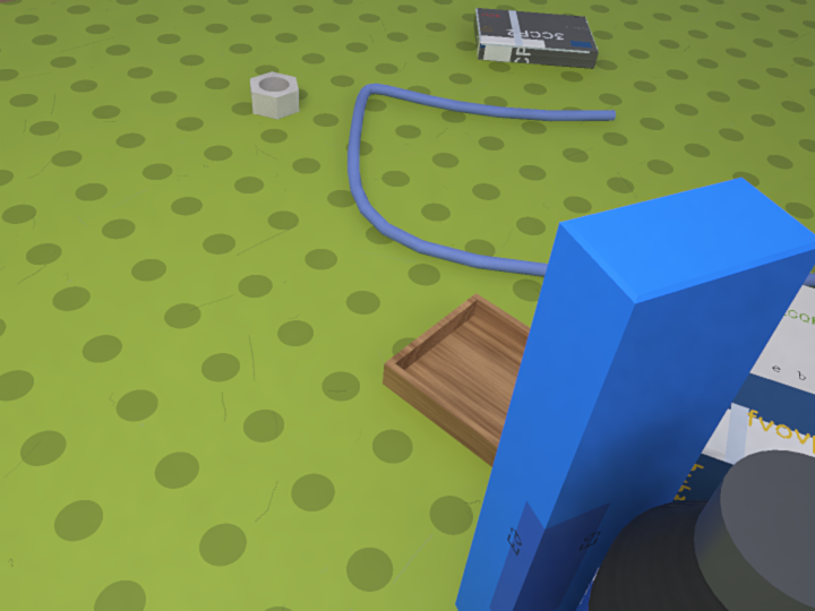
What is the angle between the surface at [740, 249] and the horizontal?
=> 0°
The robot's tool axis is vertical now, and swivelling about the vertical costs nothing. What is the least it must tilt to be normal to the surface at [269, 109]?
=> 90°
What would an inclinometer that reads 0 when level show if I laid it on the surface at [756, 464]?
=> 0°
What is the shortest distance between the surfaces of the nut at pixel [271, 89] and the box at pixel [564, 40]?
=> 5.1 in
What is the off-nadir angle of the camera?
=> 46°
